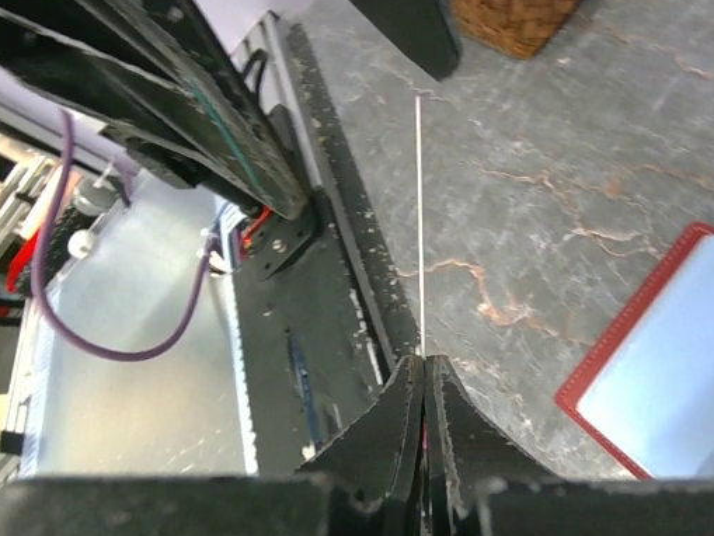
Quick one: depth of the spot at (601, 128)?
31.9 centimetres
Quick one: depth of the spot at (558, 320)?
29.0 centimetres
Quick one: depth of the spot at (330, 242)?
46.1 centimetres
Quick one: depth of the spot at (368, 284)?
41.4 centimetres
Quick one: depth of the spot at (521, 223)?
33.3 centimetres
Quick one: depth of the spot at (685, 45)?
30.1 centimetres
